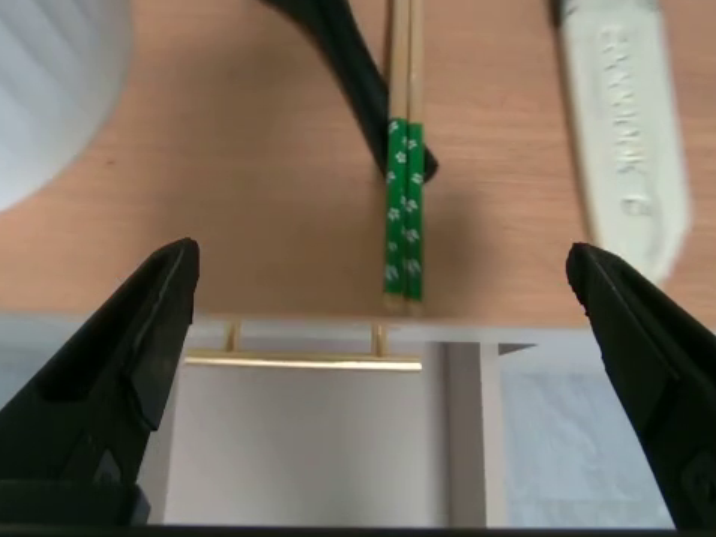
Operator: how far away is the green-tipped chopsticks at (x=401, y=209) from the camera in this shot
Robot: 22.6 centimetres.
Operator: Please tell me the depth of pixel (x=418, y=281) as seen from the camera.
Robot: 22.1 centimetres.
Operator: Distance between the green-tipped chopsticks at (x=401, y=209) and pixel (x=306, y=513) please
Robot: 45.8 centimetres.
Operator: What distance separates pixel (x=203, y=461) from the camera?
Robot: 56.4 centimetres.
